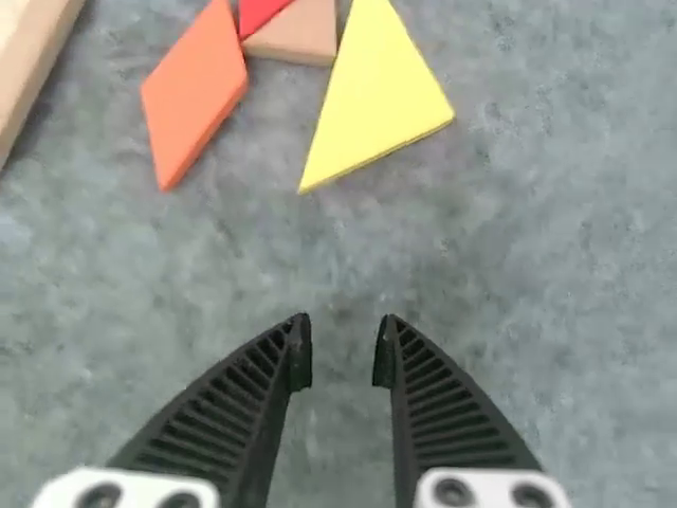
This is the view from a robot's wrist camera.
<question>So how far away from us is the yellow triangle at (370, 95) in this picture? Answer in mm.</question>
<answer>Roughly 179 millimetres</answer>
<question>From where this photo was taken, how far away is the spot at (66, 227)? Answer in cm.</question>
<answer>Roughly 14.7 centimetres</answer>
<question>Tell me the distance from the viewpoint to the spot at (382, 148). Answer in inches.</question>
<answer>Roughly 6.9 inches</answer>
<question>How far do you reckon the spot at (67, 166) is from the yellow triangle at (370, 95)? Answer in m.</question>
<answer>Roughly 0.106 metres</answer>
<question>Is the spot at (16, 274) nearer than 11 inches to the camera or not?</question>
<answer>Yes</answer>
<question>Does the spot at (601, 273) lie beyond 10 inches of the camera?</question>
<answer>No</answer>
